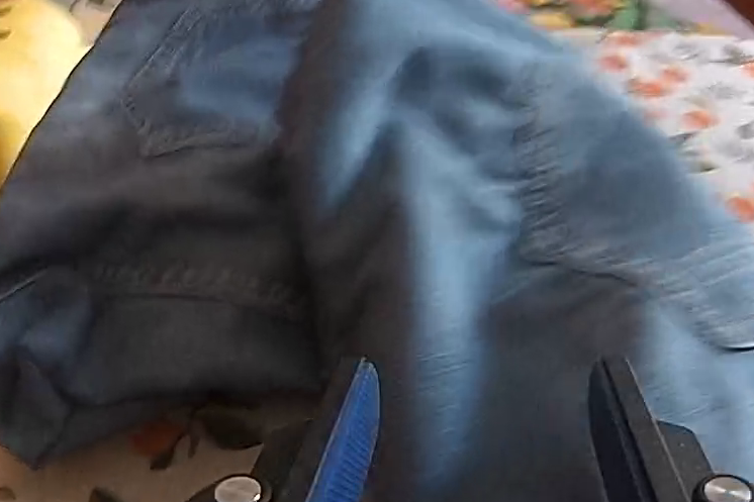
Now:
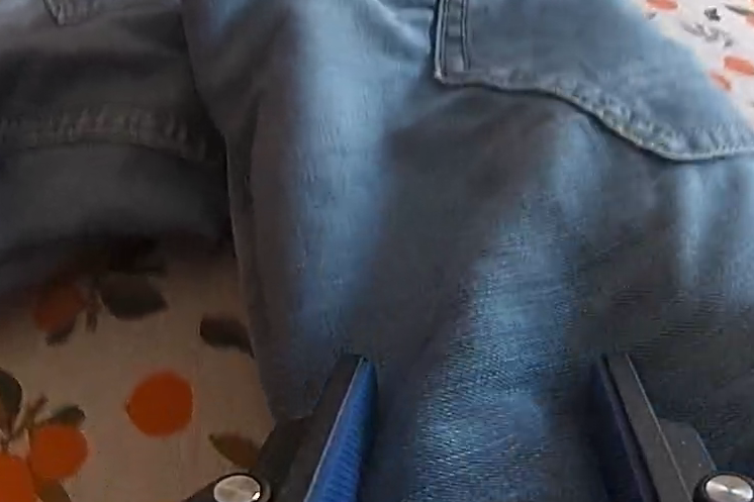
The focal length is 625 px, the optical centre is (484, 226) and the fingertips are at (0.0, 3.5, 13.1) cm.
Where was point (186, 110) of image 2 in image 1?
[287, 271]
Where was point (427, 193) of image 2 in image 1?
[521, 367]
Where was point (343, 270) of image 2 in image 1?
[449, 443]
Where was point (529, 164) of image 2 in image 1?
[615, 345]
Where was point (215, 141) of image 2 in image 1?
[314, 301]
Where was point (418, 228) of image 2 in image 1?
[512, 397]
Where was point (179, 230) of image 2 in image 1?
[280, 386]
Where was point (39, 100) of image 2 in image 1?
[139, 249]
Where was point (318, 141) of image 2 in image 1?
[426, 328]
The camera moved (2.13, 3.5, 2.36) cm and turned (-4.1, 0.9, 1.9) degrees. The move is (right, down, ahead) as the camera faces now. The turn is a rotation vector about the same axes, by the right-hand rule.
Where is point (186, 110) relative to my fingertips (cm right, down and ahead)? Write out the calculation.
Same point in image 1: (287, 271)
Lens distortion: too large to triangulate
Depth ≈ 16.0 cm
Right of the camera ≈ -8.4 cm
Down from the camera ≈ -3.3 cm
Offset = (right, down, depth) - fingertips = (-8.4, -3.3, 16.0) - (0.0, 3.5, 13.1) = (-8.4, -6.8, 2.9) cm
Between the fingers? no
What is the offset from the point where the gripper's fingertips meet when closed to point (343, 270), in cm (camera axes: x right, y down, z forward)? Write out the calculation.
Same point in image 1: (449, 443)
Lens distortion: too large to triangulate
Depth ≈ 12.1 cm
Right of the camera = (x - centre x) × depth / focal length = (343 - 484) × 12.1 / 625 = -2.7 cm
Down from the camera = (y - centre y) × depth / focal length = (270 - 226) × 12.1 / 625 = 0.9 cm
Offset = (right, down, depth) - fingertips = (-2.7, 0.9, 12.1) - (0.0, 3.5, 13.1) = (-2.7, -2.6, -1.0) cm
Between the fingers? no
